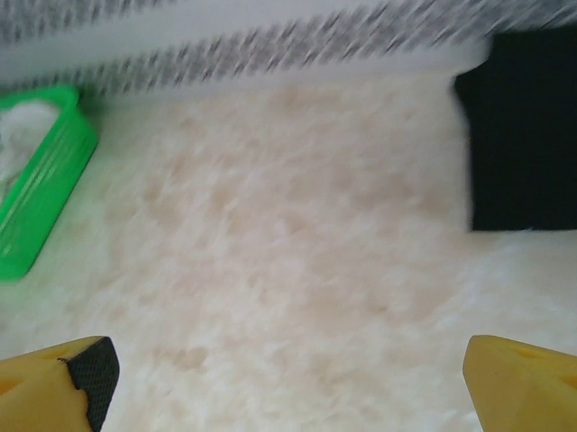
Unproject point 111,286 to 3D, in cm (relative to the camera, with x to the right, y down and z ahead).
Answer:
(-24.9, 9.4, 49.5)

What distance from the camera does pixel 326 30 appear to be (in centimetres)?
47.2

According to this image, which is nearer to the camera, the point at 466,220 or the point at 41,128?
the point at 466,220

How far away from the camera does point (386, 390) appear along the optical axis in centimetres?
32.3

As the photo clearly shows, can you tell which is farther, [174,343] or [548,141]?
[174,343]

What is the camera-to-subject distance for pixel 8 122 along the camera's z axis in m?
0.631

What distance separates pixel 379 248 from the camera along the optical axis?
39.1cm

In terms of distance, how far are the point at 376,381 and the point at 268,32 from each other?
458mm

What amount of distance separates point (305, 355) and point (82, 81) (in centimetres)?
64.0

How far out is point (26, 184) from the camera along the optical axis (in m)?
0.528

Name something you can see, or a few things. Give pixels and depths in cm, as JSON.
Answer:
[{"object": "black shirt", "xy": [528, 135], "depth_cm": 33.8}]

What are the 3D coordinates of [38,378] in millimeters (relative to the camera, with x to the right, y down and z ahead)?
(-49, 31, 69)

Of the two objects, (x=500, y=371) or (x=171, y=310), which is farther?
(x=171, y=310)

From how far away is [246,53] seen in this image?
53.2 centimetres

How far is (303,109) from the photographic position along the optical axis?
53.4 centimetres

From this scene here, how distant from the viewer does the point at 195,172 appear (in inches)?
21.57

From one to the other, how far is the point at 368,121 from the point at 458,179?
0.147 m

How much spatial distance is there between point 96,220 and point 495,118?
57.7 cm
